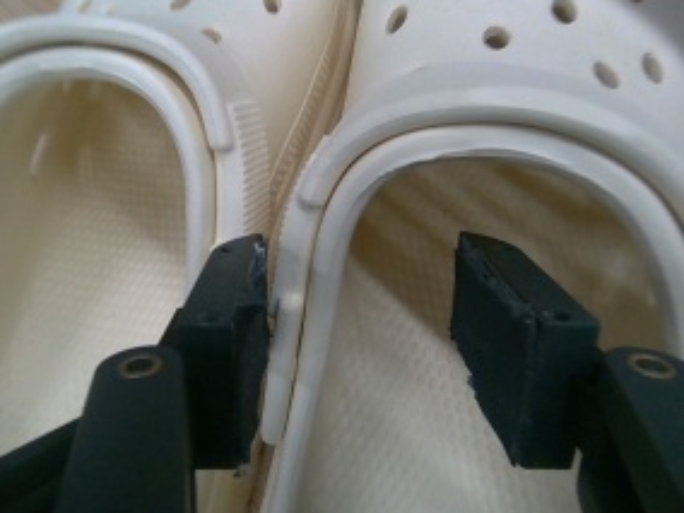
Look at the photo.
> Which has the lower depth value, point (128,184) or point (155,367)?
point (155,367)
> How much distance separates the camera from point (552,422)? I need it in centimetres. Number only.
7.6
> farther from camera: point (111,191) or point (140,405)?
point (111,191)
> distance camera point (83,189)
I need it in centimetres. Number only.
17.3
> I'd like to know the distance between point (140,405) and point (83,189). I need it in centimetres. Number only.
13.7
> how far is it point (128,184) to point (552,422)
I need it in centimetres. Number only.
15.2
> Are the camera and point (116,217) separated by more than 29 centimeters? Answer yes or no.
No.
